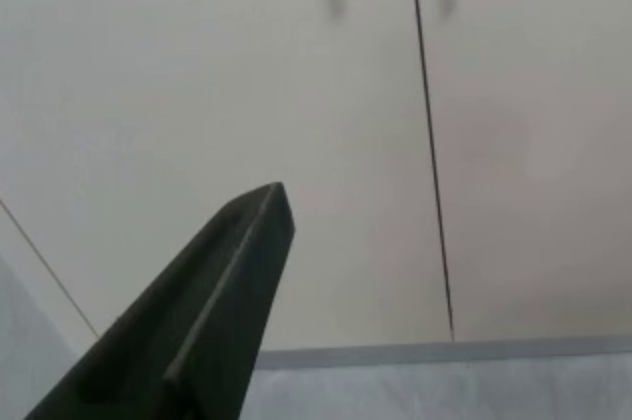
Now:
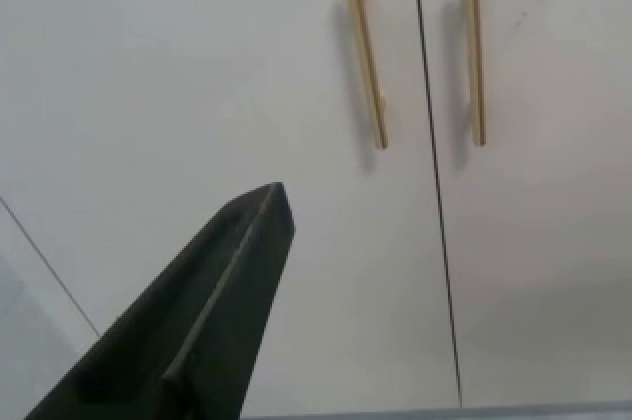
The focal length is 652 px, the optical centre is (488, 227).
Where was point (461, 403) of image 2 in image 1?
[452, 338]
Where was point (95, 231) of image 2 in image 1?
[17, 102]
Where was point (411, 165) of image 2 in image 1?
[387, 8]
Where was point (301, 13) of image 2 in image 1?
out of view
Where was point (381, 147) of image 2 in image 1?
out of view
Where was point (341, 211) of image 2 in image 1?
[306, 74]
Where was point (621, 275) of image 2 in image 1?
out of view
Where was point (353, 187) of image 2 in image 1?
[319, 40]
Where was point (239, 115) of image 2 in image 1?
out of view
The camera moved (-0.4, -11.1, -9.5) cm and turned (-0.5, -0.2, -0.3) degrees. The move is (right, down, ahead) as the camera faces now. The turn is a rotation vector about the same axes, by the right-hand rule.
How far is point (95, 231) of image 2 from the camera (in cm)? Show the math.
Same point in image 1: (17, 102)
Lens distortion: too large to triangulate
Estimated depth ≈ 61.6 cm
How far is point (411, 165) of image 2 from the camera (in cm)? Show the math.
Same point in image 1: (387, 8)
Lens distortion: small
With the camera's turn undone = (387, 8) rotated by (0.5, 0.2, 0.3) degrees = (390, 1)
Parallax in y = 1 - 165 = -164 px
Pixels from centre = 1 - 227 = -226 px
Depth = (focal length · move down - pixels from centre · move ahead) / parallax = (652 · (-11.1) - (-226) · (-9.5)) / (-164) = (-7237.2 - 2147) / (-164) = -9384.2 / (-164) = 57.2 cm
